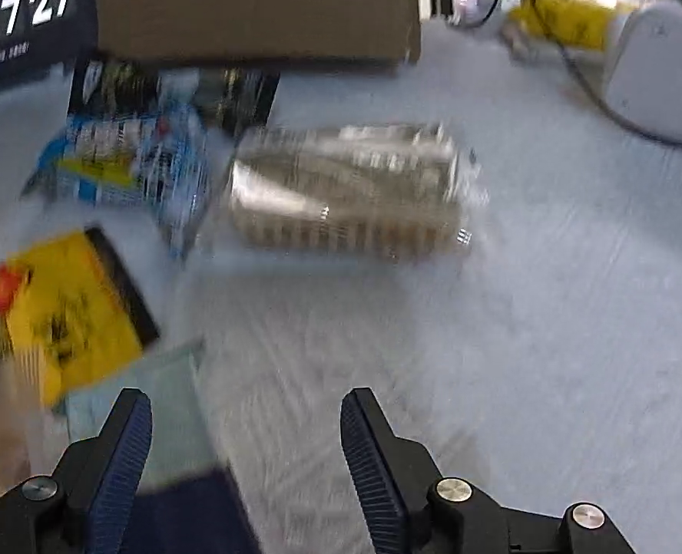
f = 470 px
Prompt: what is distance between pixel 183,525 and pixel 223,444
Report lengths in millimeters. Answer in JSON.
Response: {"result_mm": 32}

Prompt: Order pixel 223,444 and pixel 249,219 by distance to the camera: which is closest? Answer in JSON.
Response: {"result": "pixel 223,444"}

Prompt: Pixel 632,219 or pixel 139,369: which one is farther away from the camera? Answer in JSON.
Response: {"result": "pixel 632,219"}

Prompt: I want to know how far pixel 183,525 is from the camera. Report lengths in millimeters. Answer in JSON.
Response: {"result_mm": 128}

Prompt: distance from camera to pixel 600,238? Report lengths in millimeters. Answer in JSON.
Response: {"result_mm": 211}

